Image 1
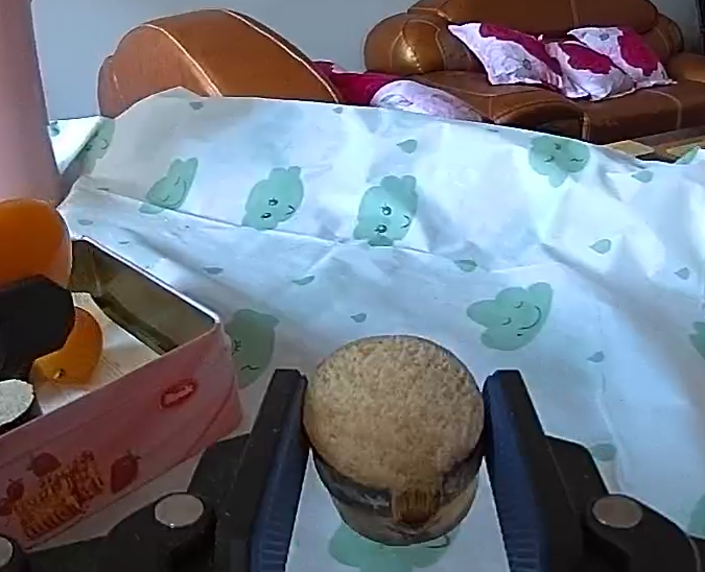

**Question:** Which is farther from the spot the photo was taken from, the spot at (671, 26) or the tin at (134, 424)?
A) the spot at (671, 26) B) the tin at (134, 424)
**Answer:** A) the spot at (671, 26)

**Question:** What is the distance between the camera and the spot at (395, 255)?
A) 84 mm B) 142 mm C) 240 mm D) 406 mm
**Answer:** D) 406 mm

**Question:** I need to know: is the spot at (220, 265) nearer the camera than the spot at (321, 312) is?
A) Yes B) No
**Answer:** B) No

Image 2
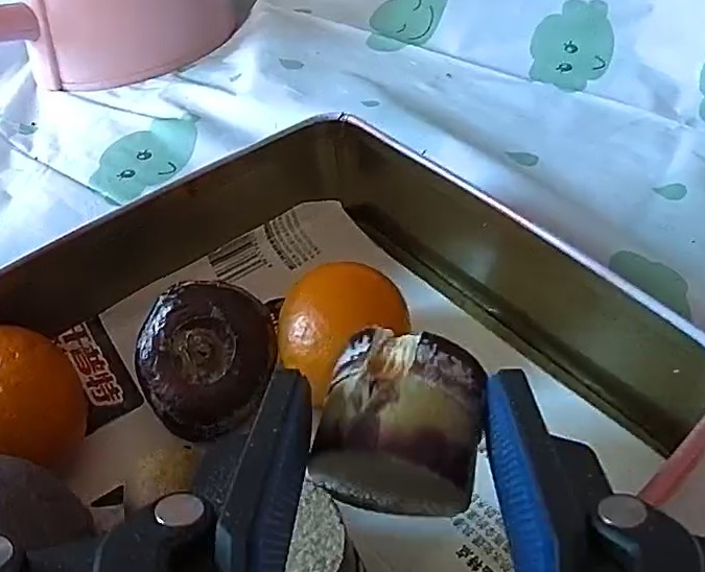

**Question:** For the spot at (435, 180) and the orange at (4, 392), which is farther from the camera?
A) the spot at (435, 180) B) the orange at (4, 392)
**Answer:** A) the spot at (435, 180)

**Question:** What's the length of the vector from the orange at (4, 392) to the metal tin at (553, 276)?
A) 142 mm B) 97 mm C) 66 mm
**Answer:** A) 142 mm

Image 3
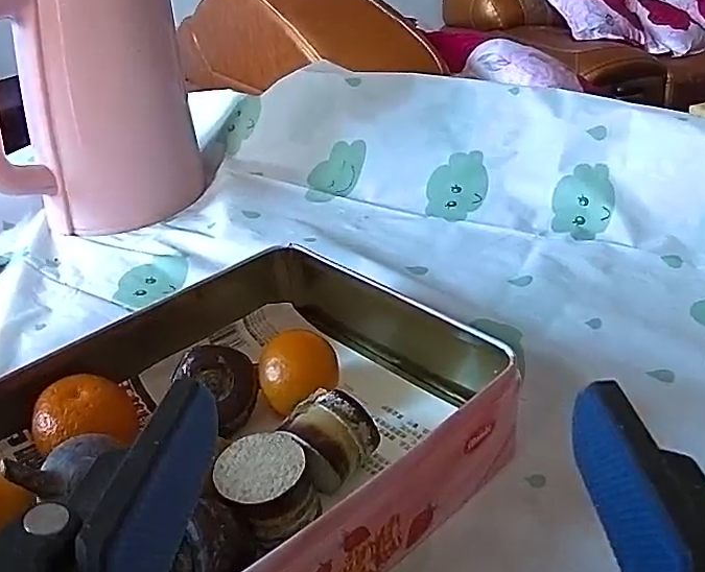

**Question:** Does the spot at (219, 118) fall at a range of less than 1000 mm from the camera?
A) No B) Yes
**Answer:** B) Yes

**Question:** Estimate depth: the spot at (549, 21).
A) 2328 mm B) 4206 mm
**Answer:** A) 2328 mm

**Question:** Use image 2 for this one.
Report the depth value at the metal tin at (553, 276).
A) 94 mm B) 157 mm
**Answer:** B) 157 mm

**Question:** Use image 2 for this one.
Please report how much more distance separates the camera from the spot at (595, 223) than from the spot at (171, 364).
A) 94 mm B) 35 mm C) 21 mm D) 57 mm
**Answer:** D) 57 mm

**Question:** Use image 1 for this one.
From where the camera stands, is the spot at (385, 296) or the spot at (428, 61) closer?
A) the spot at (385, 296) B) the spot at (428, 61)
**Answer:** A) the spot at (385, 296)

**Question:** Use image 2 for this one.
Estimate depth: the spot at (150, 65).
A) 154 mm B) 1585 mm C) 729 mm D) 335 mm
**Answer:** D) 335 mm

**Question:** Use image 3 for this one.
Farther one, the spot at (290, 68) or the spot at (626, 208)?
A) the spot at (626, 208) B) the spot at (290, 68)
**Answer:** B) the spot at (290, 68)

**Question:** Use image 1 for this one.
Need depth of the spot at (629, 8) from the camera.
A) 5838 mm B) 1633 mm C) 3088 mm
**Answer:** C) 3088 mm

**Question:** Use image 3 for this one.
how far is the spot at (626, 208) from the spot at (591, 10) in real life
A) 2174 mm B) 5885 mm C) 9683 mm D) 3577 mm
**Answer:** A) 2174 mm

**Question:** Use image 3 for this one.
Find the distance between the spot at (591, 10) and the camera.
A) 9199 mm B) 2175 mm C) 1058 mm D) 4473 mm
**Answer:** B) 2175 mm

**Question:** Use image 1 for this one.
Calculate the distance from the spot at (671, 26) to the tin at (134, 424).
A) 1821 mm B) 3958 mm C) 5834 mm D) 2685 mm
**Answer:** B) 3958 mm

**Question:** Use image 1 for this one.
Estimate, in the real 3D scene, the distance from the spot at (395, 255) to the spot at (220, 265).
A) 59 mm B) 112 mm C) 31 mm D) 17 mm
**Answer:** B) 112 mm

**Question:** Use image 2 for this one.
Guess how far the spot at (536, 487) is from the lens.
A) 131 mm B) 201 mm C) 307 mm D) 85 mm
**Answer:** D) 85 mm

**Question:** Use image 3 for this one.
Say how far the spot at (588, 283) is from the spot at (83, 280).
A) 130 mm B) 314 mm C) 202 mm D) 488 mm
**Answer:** B) 314 mm

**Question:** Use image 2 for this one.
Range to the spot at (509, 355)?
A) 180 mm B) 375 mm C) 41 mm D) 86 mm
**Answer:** A) 180 mm

